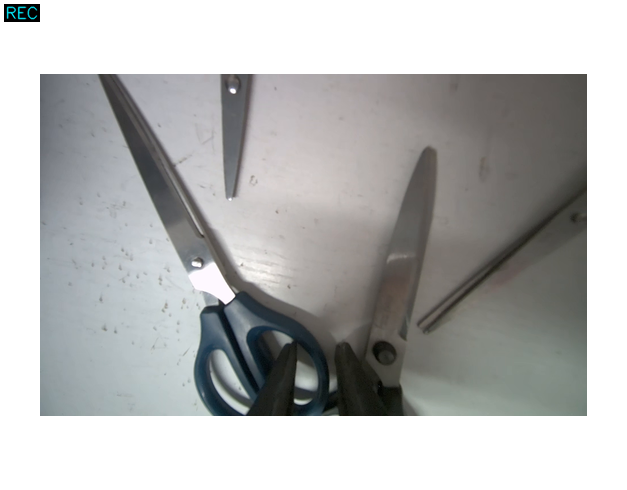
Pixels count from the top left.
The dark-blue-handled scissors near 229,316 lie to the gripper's left.
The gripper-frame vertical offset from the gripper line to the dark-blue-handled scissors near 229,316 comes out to 1.9 cm up.
